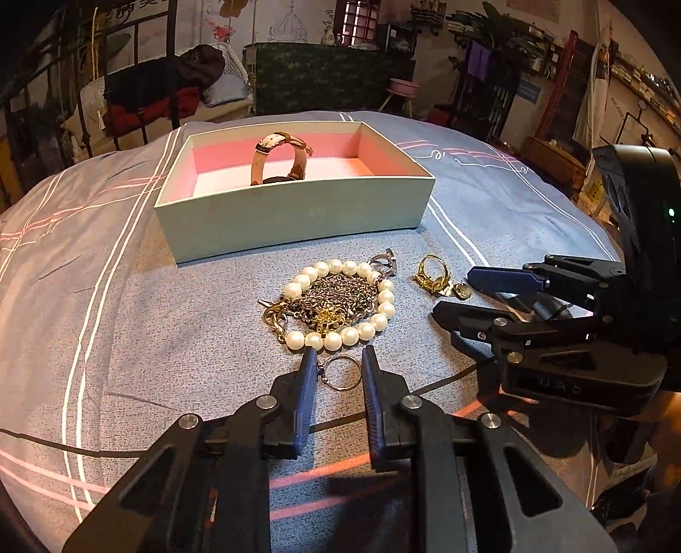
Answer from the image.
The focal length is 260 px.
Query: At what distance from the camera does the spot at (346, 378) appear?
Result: 0.123m
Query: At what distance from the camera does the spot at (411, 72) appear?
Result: 2.264m
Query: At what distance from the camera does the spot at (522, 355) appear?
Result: 0.087m
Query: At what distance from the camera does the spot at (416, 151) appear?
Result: 0.343m
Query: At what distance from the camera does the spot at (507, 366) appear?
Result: 0.088m
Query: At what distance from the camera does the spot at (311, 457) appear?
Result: 0.094m
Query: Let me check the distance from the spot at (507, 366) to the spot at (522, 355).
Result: 0.009m
